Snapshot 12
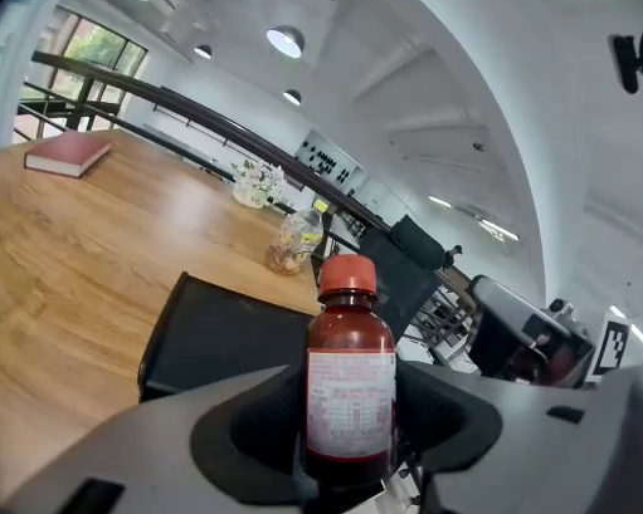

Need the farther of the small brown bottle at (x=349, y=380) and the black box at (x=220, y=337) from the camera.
the black box
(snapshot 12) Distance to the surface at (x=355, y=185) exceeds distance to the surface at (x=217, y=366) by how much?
242.3 inches
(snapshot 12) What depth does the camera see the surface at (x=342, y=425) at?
2.9 inches
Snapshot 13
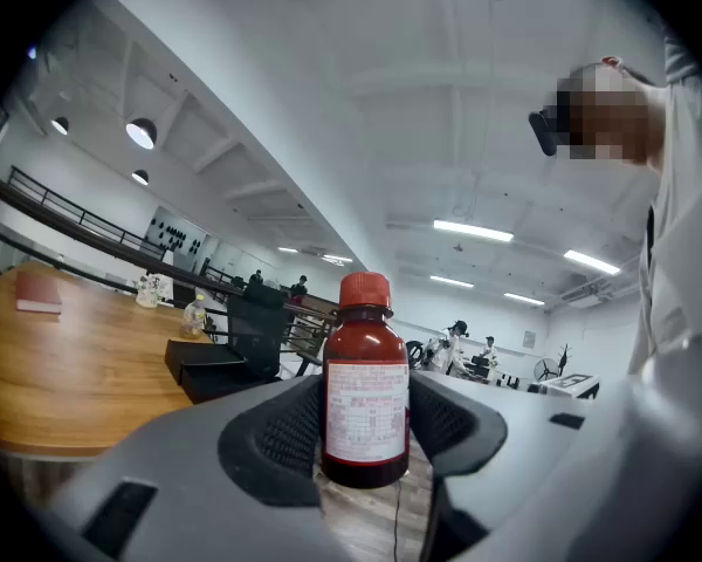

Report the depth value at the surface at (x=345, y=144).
81.7 inches
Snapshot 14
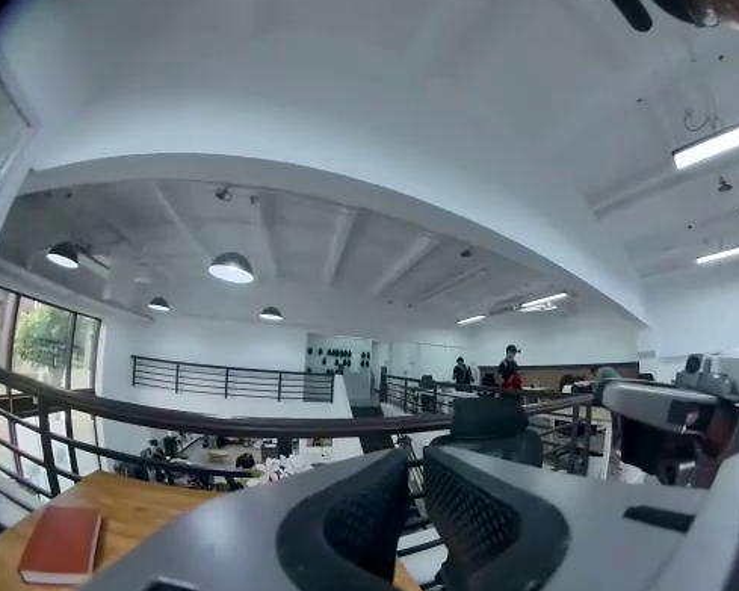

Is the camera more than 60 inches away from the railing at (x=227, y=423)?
nope
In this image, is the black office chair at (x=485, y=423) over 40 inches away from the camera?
nope
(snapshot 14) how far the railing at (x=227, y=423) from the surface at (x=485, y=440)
39.4 inches
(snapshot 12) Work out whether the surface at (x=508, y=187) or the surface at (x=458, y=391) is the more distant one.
the surface at (x=508, y=187)
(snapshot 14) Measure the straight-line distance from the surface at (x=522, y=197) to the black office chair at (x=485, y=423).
72.7 inches
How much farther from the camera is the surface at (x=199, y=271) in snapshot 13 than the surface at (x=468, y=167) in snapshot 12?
75.4 inches
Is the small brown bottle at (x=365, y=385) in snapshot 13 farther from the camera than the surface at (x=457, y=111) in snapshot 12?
nope
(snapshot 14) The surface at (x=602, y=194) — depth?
77.0 inches
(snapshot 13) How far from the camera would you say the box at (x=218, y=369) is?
17.9 inches
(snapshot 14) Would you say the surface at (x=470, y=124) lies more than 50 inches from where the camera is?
yep
